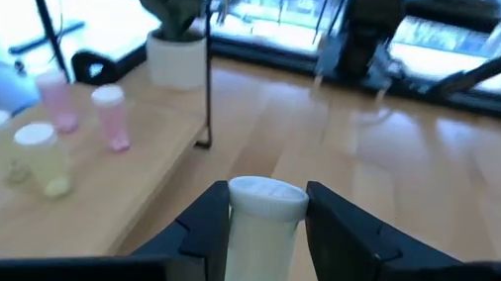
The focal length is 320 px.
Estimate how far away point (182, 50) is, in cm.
47.1
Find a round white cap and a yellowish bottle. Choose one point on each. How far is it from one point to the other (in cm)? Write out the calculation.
Round white cap: pixel (35, 135), depth ≈ 23.6 cm
Yellowish bottle: pixel (44, 154), depth ≈ 23.8 cm
Difference in the image plane ≈ 1.6 cm
Depth difference = 23.8 - 23.6 = 0.2 cm
Distance = sqrt(difference in the image plane^2 + depth difference^2) = sqrt(1.6^2 + 0.2^2) = 1.6 cm
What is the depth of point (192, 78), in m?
0.505
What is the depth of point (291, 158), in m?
0.403
